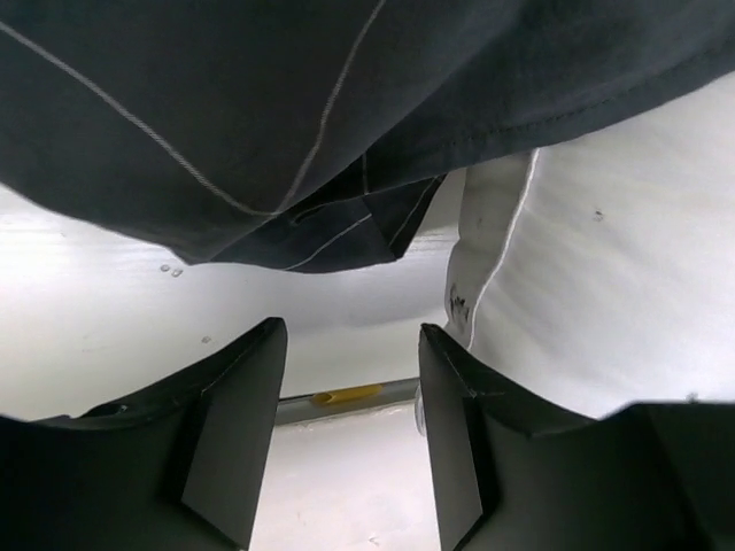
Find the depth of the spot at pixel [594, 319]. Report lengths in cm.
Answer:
That's 12.6 cm.
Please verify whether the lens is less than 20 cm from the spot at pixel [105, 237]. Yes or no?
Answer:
yes
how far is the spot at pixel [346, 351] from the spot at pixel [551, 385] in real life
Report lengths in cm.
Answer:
Best guess: 12.9 cm.
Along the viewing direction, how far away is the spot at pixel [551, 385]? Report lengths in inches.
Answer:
About 5.4 in from the camera.
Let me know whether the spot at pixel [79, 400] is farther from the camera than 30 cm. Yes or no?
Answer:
no
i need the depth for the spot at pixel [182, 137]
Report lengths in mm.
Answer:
Around 124 mm.
